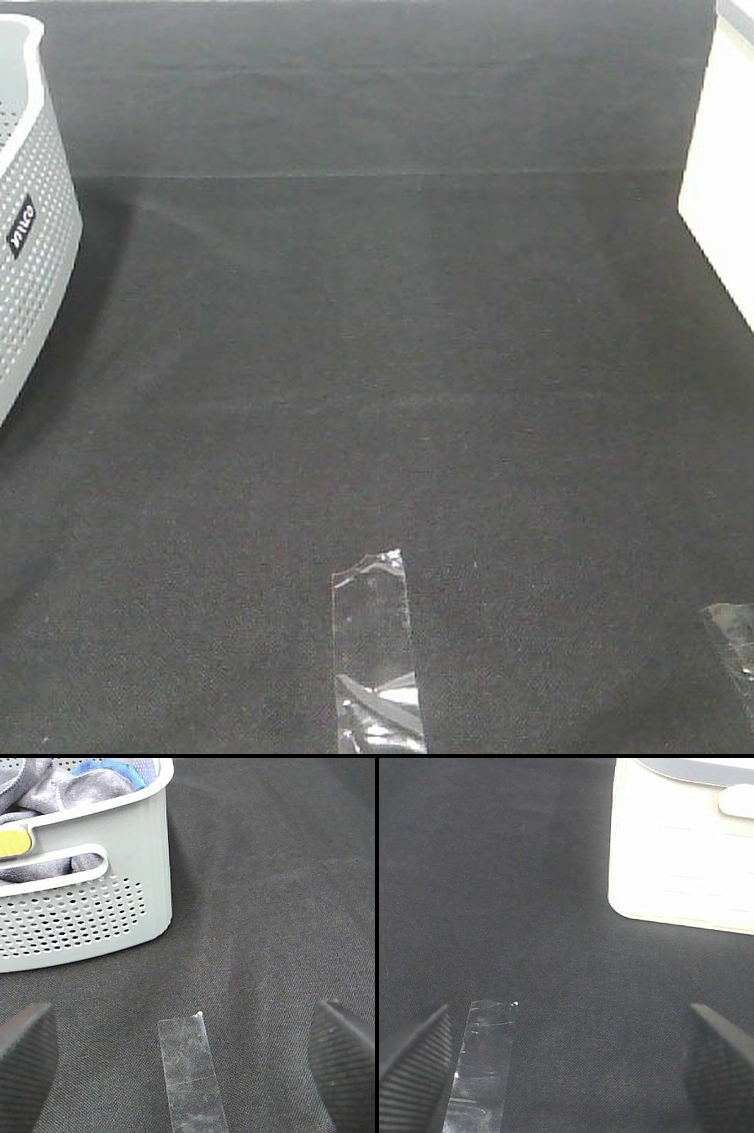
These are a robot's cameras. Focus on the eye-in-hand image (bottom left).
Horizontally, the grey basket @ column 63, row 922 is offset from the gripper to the left.
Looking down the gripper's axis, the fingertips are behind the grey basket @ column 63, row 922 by 0.26 m.
